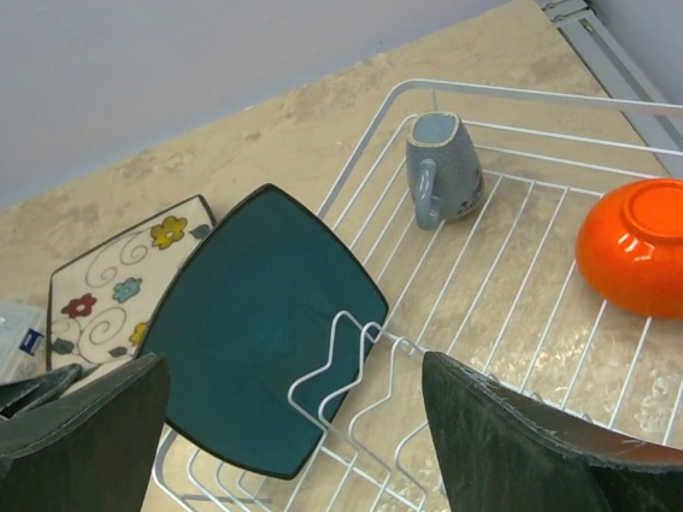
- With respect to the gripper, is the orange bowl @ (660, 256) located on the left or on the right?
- For the orange bowl @ (660, 256), it's right.
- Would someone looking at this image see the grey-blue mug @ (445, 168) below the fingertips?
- No.
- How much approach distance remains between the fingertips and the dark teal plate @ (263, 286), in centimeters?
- Approximately 17.2 cm.
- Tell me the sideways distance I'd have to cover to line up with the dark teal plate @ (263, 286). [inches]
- It comes to 0.9 in to the left.
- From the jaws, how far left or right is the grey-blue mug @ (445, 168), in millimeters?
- 129 mm to the right or so.
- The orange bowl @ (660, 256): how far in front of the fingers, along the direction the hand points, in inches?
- I'd say 6.4 in.
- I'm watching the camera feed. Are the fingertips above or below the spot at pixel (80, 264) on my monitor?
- The fingertips appear below the spot at pixel (80, 264) in the image.
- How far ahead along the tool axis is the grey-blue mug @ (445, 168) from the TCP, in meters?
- Roughly 0.279 m.
